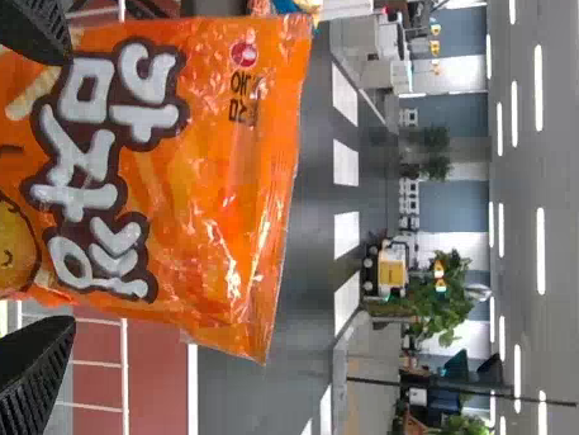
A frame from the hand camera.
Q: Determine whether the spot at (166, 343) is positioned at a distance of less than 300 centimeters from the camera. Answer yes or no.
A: Yes
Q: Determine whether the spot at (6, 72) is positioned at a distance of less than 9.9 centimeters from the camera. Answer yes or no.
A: No
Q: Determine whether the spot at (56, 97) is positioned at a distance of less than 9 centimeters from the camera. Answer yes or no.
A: No
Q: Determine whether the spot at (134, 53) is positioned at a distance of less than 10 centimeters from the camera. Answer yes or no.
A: No
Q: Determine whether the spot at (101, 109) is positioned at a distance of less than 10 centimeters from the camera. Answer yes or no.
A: No
